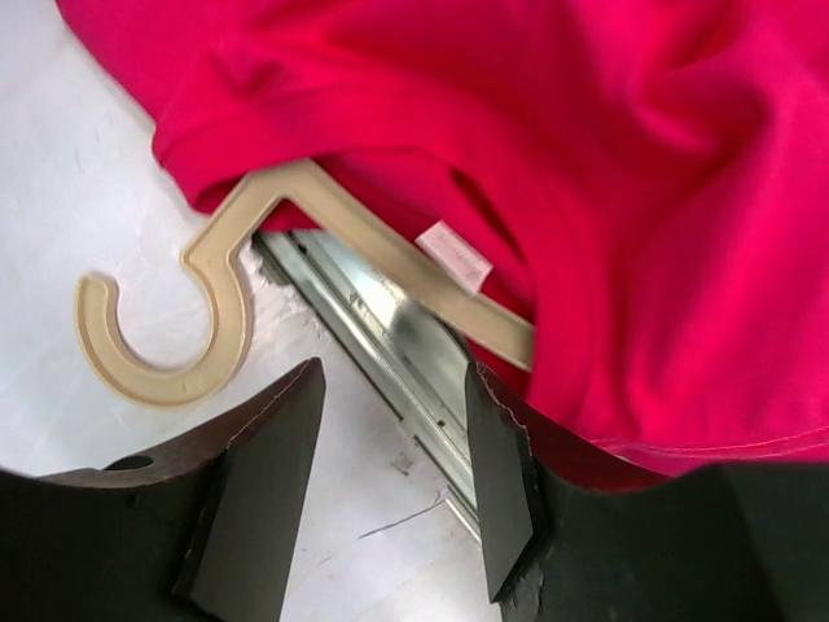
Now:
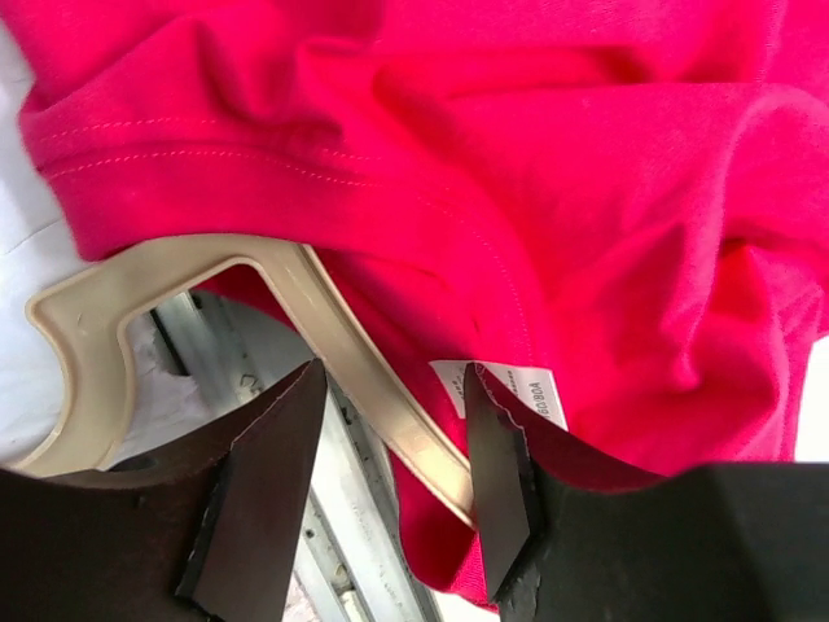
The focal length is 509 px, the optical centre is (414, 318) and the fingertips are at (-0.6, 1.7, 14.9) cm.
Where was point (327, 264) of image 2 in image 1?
[331, 168]
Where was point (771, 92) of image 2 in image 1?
out of view
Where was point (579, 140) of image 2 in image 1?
out of view
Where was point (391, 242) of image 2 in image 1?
[355, 131]
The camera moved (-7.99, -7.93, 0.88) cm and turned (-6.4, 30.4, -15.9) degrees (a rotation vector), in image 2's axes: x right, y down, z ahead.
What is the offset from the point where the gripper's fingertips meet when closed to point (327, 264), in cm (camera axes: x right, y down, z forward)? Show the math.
In image 1: (331, 168)
Lens distortion: small
Without the rotation = (331, 168) rotated by (6.4, -30.4, 15.9) degrees = (59, -13)
Shift in y = -13 − 264 = -277 px
Pixels from centre = -13 − 318 = -331 px
Depth = (focal length × move down − pixels from centre × move ahead) / shift = (509 × (-7.93) − (-331) × 0.88) / (-277) = (-4036.37 − (-291.28)) / (-277) = -3745.09 / (-277) = 13.5 cm
Right of the camera = (x − centre x) × depth / focal length = (327 − 414) × 13.5 / 509 = -2.3 cm
Down from the camera = (y − centre y) × depth / focal length = (264 − 318) × 13.5 / 509 = -1.4 cm
Offset = (right, down, depth) − fingertips = (-2.3, -1.4, 13.5) − (-0.6, 1.7, 14.9) = (-1.7, -3.1, -1.4) cm
Would closing now pinch that exact spot? no
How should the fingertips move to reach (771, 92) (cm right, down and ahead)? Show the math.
In image 1: out of view, so can't triangulate
Depth by eye ≈ 13.8 cm
Right of the camera = (x − centre x) × depth / focal length = (771 − 414) × 13.8 / 509 = 9.7 cm
Down from the camera = (y − centre y) × depth / focal length = (92 − 318) × 13.8 / 509 = -6.1 cm
Offset = (right, down, depth) − fingertips = (9.7, -6.1, 13.8) − (-0.6, 1.7, 14.9) = (10.3, -7.8, -1.1) cm
Would closing now pinch that exact spot? no
